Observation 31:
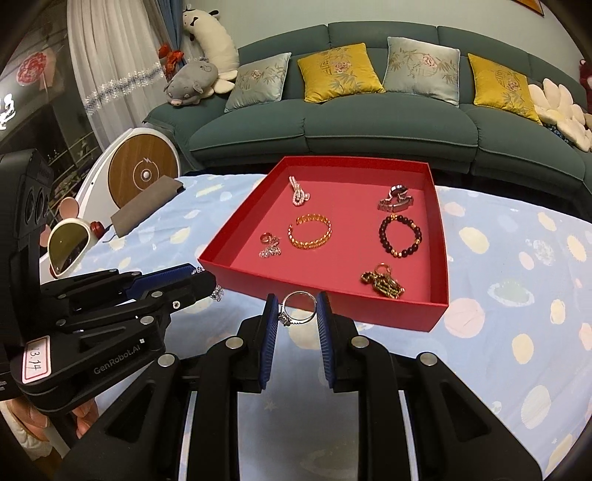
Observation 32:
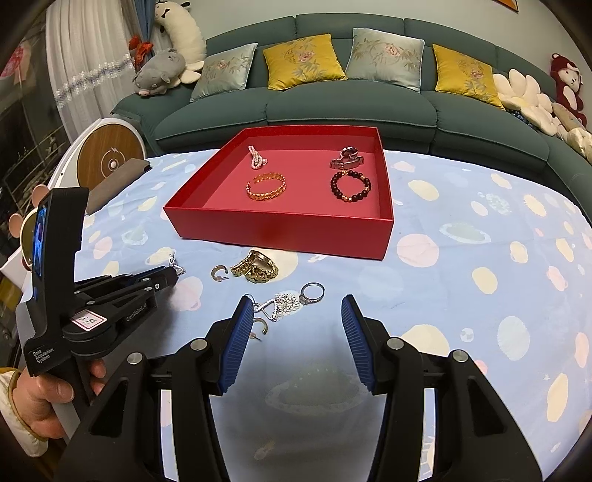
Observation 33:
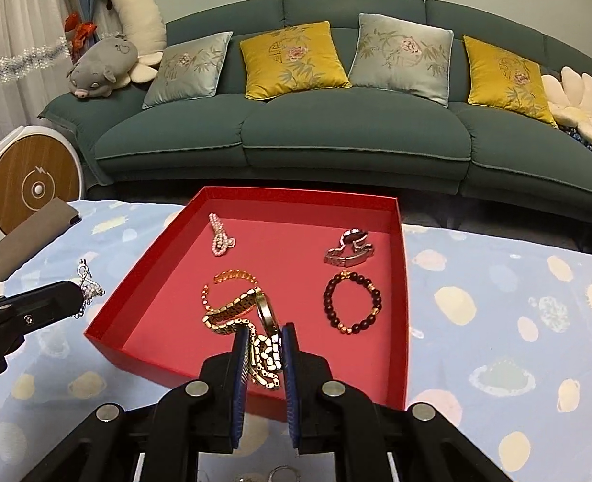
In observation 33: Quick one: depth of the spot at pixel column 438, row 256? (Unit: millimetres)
About 308 millimeters.
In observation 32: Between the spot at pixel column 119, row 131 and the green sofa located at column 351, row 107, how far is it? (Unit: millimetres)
About 1152 millimeters.
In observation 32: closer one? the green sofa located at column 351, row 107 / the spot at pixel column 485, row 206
The spot at pixel column 485, row 206.
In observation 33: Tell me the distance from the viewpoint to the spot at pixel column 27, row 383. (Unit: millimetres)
About 181 millimeters.
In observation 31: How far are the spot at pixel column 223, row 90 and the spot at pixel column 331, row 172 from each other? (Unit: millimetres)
About 1340 millimeters.
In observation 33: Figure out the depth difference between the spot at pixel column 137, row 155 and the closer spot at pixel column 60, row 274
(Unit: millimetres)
About 652 millimeters.
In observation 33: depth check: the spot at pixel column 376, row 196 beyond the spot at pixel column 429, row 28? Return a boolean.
False
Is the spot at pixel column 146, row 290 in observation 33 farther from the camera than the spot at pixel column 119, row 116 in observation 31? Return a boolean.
False
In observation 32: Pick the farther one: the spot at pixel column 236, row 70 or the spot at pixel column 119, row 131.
The spot at pixel column 236, row 70.
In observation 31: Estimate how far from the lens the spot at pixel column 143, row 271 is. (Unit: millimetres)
About 309 millimeters.
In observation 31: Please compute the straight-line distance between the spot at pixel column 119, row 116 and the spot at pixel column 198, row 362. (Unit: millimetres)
About 1708 millimeters.
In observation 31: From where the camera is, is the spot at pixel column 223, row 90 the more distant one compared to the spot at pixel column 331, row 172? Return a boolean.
True
